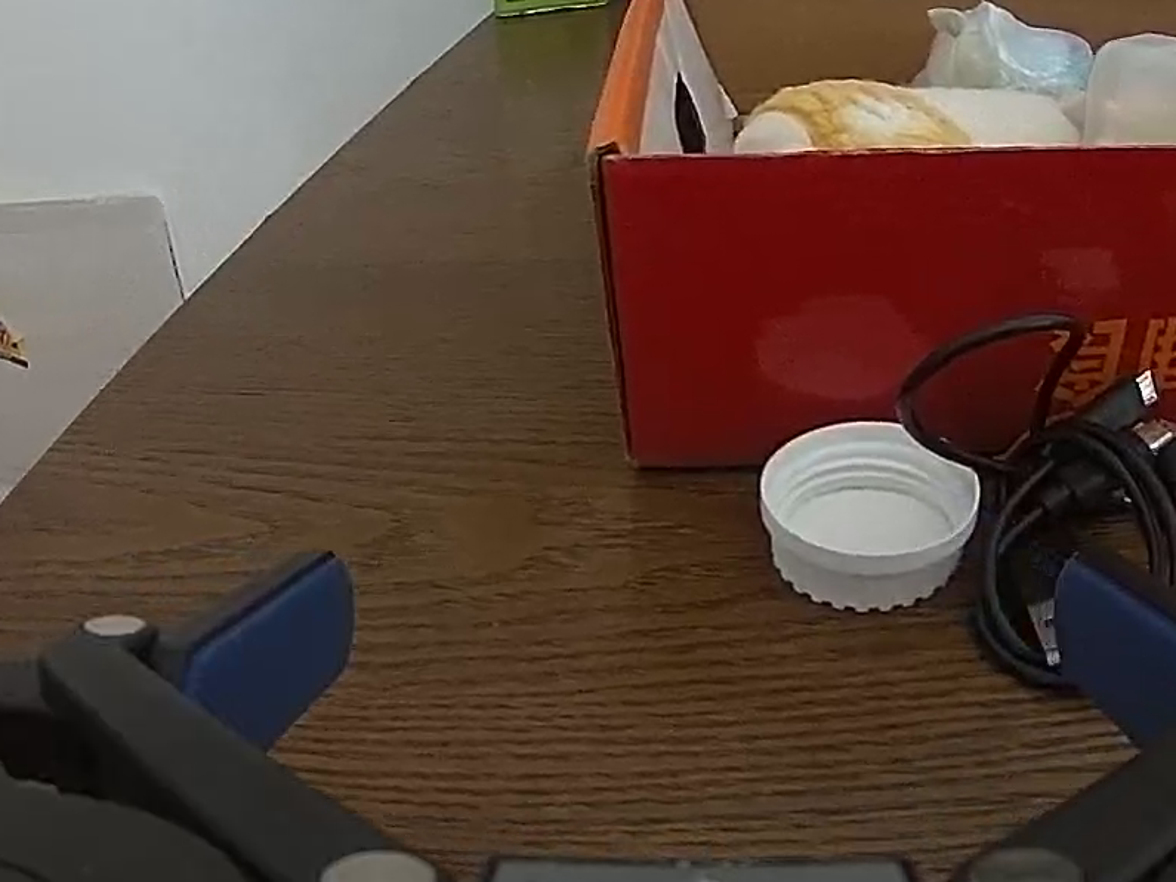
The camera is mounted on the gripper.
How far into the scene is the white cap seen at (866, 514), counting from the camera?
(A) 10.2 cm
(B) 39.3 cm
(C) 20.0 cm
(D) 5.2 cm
C

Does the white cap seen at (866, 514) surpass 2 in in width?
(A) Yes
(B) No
B

